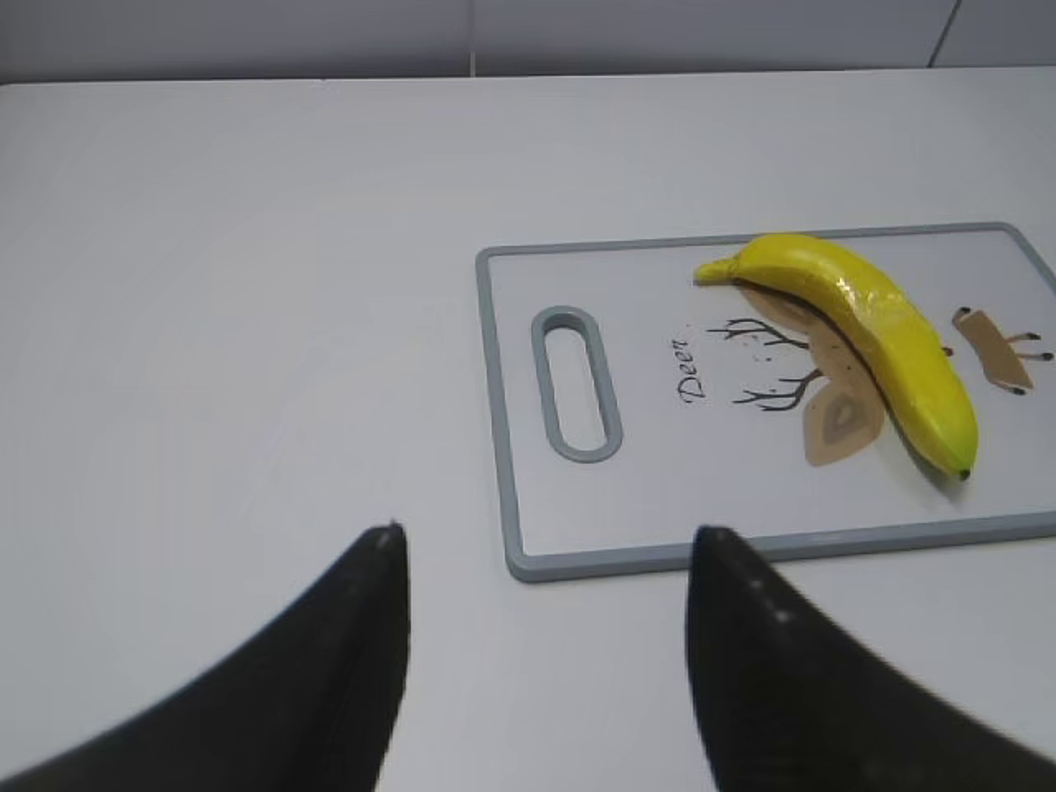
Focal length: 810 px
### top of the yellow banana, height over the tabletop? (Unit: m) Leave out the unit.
0.041

